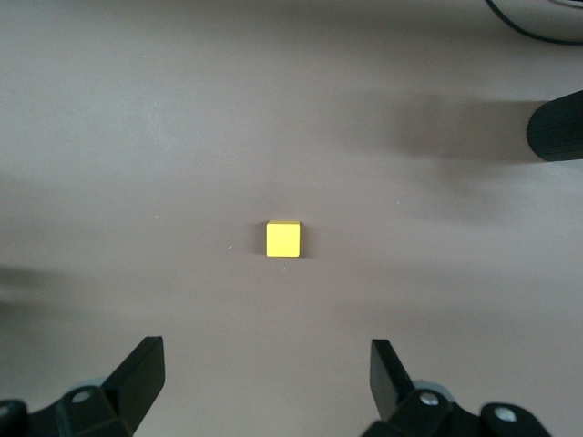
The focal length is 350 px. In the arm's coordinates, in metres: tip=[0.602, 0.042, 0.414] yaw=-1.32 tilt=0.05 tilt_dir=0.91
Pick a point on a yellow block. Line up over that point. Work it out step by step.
Yellow block: pixel (282, 232)
Where the gripper would land: (291, 240)
Gap right in the image ≈ -0.014 m
Gap up in the image ≈ 0.012 m
Image right, in the arm's axes = (cos(yaw), sin(yaw)) = (cos(-1.32), sin(-1.32)) = (0.248, -0.969)
Image up, in the arm's axes = (-sin(yaw), cos(yaw)) = (0.969, 0.248)
Move = gap right × image right + gap up × image up = -0.014 × (0.248, -0.969) + 0.012 × (0.969, 0.248) = (0.008, 0.017) m
Target = tip + move = (0.602, 0.042) + (0.008, 0.017) = (0.610, 0.059) m
Length of the move = √(0.008² + 0.017²) = 0.019 m
Already lined up (within 0.02 m)? 0.019 < 0.02, so yes
